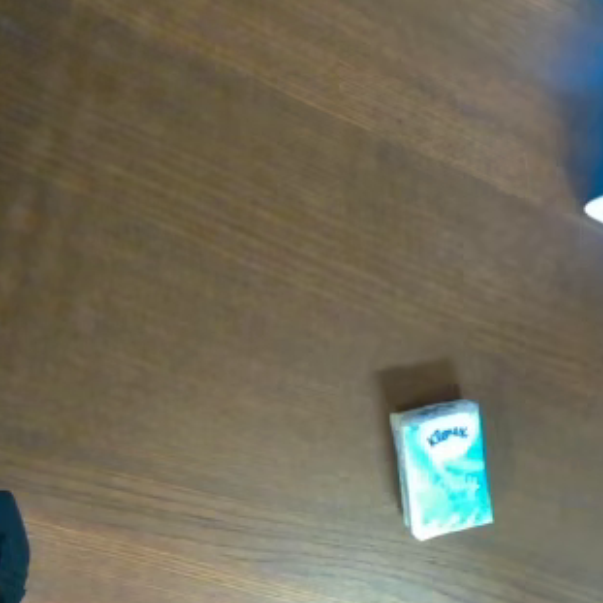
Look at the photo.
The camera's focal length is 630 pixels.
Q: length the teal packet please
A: ~78 mm
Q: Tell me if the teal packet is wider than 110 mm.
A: No
